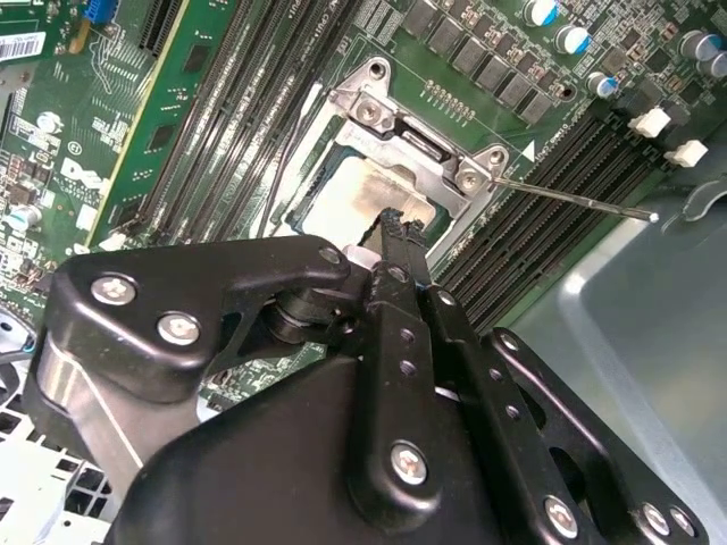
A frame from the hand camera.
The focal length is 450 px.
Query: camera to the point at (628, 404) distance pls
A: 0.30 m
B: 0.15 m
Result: B
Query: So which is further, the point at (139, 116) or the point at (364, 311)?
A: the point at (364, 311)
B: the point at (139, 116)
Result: B
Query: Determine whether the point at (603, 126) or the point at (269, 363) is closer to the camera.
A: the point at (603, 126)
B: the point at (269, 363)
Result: A
